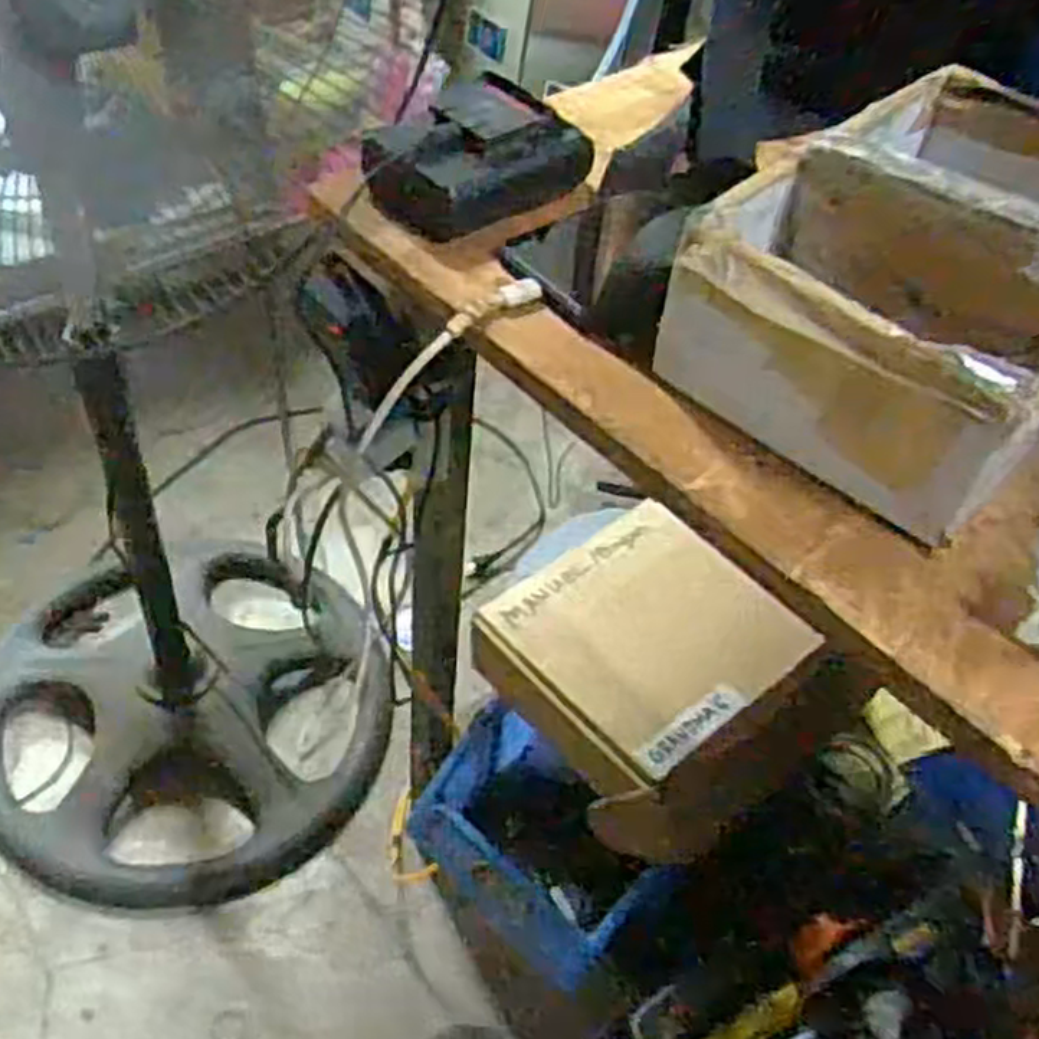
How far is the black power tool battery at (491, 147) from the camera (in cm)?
54.7
